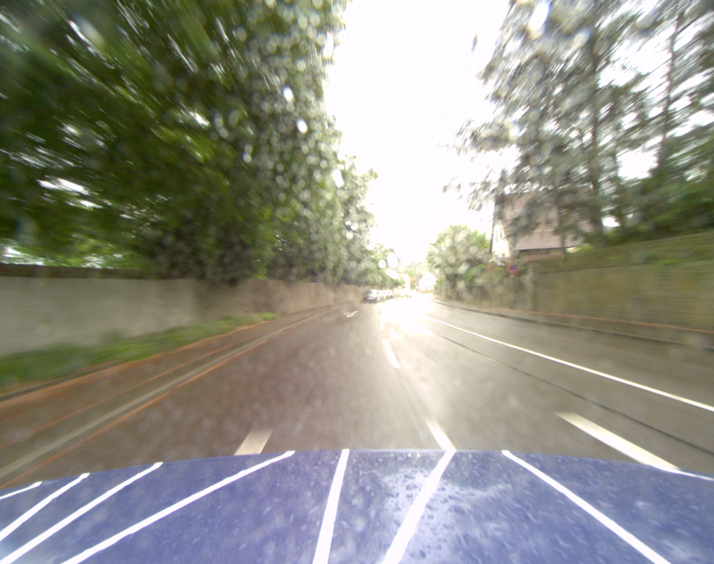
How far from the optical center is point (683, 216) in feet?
33.9

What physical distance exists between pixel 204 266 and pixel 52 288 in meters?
5.65

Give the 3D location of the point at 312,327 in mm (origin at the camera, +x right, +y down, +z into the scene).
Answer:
(-2078, 2074, 14093)

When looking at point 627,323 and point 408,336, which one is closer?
point 408,336

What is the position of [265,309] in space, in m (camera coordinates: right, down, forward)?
(-5.40, 1.65, 18.07)

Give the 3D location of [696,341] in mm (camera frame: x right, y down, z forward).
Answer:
(9741, 1723, 9304)

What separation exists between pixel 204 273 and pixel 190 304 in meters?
1.31

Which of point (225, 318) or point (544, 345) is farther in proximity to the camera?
point (225, 318)

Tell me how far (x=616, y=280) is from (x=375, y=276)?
4542cm

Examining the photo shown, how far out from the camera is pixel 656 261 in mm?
10784

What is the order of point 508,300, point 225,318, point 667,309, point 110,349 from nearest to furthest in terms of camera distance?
point 110,349 < point 667,309 < point 225,318 < point 508,300

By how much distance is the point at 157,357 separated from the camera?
763 centimetres

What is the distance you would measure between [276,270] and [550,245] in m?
23.7

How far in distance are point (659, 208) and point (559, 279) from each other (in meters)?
4.86

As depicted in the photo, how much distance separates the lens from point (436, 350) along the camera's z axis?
8.27m

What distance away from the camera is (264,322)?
15.5 meters

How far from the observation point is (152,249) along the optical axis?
1286 cm

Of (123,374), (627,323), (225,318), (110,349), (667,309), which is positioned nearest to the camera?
(123,374)

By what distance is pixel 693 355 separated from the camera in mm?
7402

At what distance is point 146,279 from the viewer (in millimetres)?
9692

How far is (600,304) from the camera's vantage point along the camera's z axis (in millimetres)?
12810

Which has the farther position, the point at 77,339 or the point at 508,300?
the point at 508,300

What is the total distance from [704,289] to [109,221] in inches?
639
